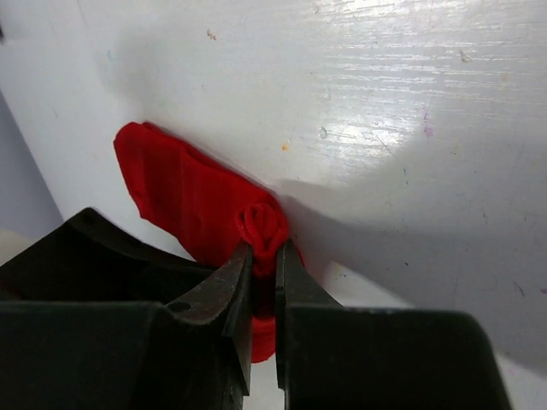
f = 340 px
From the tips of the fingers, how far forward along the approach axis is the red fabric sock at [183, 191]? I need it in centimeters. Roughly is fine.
4 centimeters more.
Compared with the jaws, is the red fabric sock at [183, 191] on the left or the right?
From what I can see, left.
